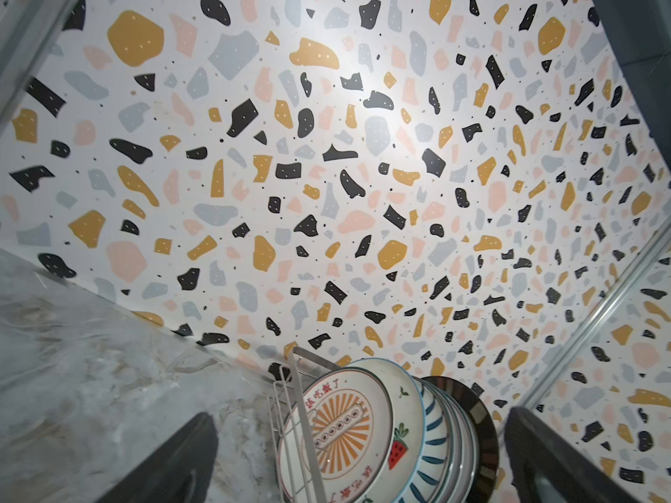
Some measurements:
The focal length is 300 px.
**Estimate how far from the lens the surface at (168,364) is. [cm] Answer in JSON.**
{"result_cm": 46.0}

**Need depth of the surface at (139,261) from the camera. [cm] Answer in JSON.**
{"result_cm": 51.2}

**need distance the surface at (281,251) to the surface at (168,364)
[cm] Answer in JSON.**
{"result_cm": 23.7}

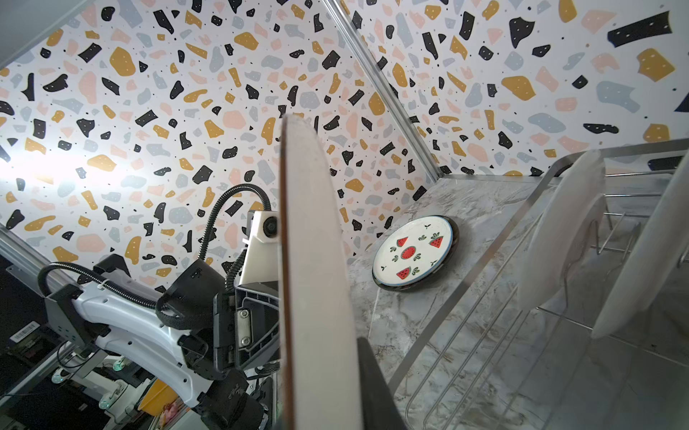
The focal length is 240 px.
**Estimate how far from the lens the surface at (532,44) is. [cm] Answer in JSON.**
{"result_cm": 39.5}

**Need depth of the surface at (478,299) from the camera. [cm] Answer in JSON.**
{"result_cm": 38.6}

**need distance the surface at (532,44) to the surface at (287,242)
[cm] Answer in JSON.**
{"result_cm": 54.0}

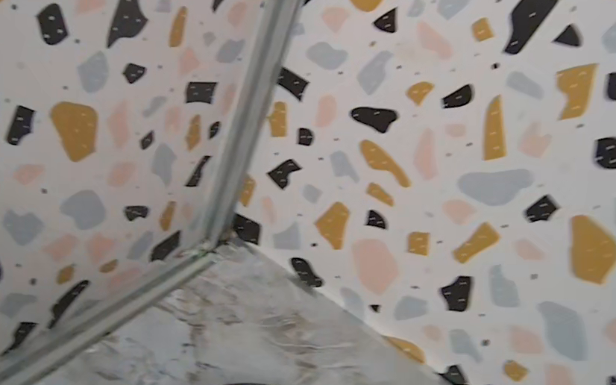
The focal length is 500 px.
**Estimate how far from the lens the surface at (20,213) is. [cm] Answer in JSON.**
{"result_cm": 37.0}

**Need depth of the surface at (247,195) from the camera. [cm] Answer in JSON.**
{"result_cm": 65.3}

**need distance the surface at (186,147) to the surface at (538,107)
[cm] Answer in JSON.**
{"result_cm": 35.1}

